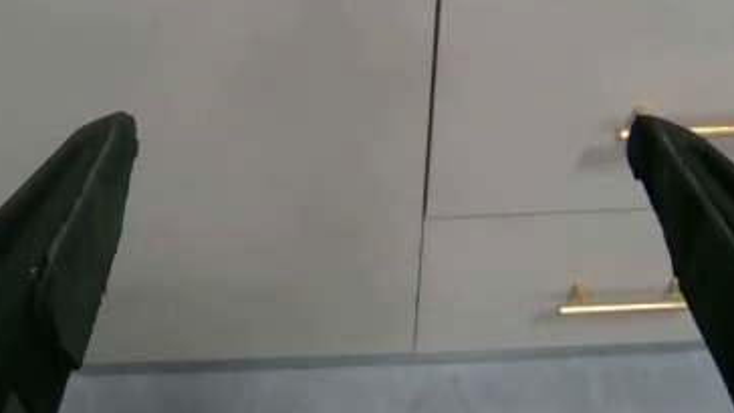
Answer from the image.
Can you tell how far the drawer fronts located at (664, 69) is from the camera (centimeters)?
39.4
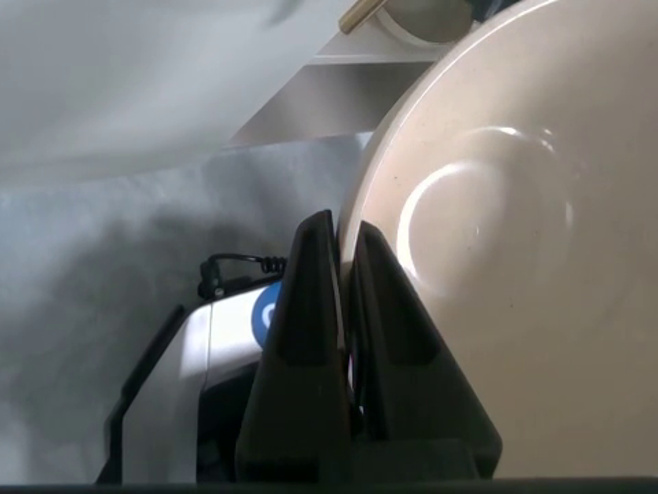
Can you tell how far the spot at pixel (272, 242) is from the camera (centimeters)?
81.4
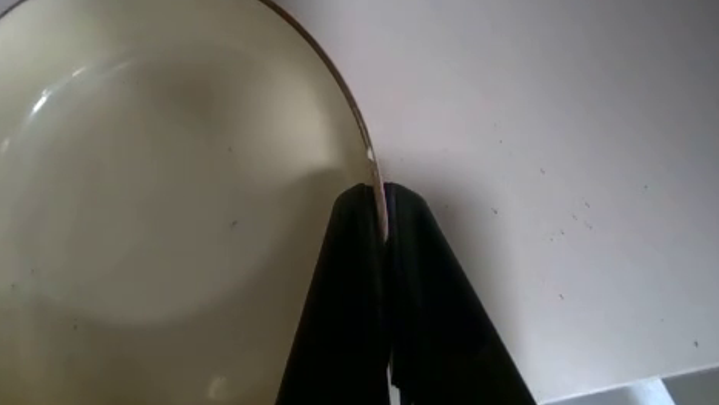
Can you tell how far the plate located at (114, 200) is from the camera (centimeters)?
16.8
